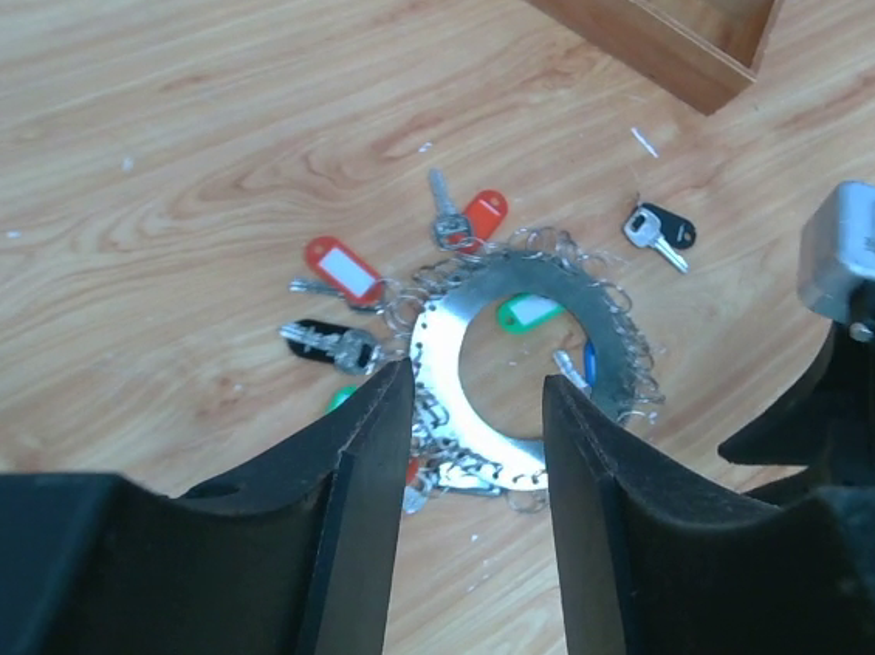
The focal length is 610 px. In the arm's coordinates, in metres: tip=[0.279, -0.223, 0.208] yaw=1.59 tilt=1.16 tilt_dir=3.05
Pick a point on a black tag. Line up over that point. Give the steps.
Black tag: pixel (679, 231)
Where the gripper would land: (386, 431)
Gap right in the picture: about 0.187 m
Gap up in the picture: about 0.140 m
Picture right, in the arm's axes = (cos(yaw), sin(yaw)) = (cos(1.59), sin(1.59)) = (-0.019, 1.000)
Picture up, in the arm's axes = (-sin(yaw), cos(yaw)) = (-1.000, -0.019)
Move = gap right * picture right + gap up * picture up = 0.187 * (-0.019, 1.000) + 0.140 * (-1.000, -0.019) = (-0.144, 0.184) m
New position = tip + move = (0.279, -0.223) + (-0.144, 0.184) = (0.135, -0.039) m
Distance to move = sqrt((-0.144)^2 + 0.184^2) = 0.234 m
Lined up already (within 0.02 m)? 0.234 >= 0.02, so no
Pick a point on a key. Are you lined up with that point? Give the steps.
Key: pixel (641, 229)
Where the gripper would land: (386, 431)
Gap right in the picture: about 0.158 m
Gap up in the picture: about 0.137 m
Picture right, in the arm's axes = (cos(yaw), sin(yaw)) = (cos(1.59), sin(1.59)) = (-0.019, 1.000)
Picture up, in the arm's axes = (-sin(yaw), cos(yaw)) = (-1.000, -0.019)
Move = gap right * picture right + gap up * picture up = 0.158 * (-0.019, 1.000) + 0.137 * (-1.000, -0.019) = (-0.140, 0.155) m
New position = tip + move = (0.279, -0.223) + (-0.140, 0.155) = (0.139, -0.068) m
Distance to move = sqrt((-0.140)^2 + 0.155^2) = 0.209 m
Lined up (within 0.02 m)? 0.209 >= 0.02, so no
